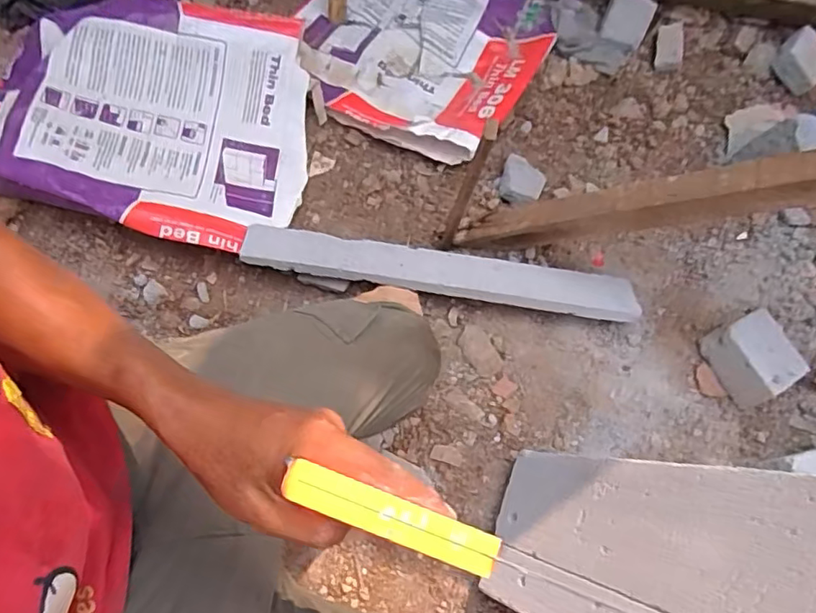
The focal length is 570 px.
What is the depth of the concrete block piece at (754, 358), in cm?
82.4
